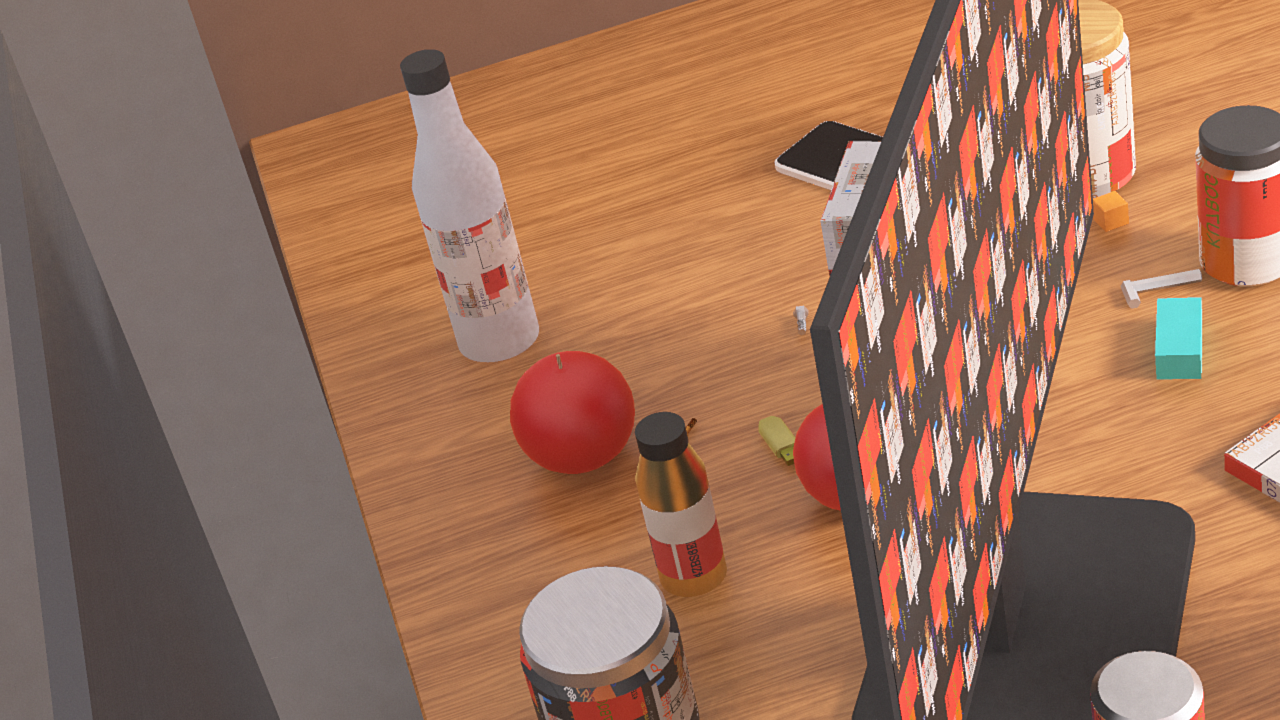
Input: I want to know how far the USB stick seen at (778,438) is from the camera.
Output: 1.48 m
Input: What is the distance between the camera and the block seen at (1179,338)?
Output: 1.47 m
Input: what is distance of the jar seen at (605,650) to the camera
Output: 1.23 m
Input: Who's farther from the camera here, point (563,673) or the bottle seen at (466,221)?
Output: the bottle seen at (466,221)
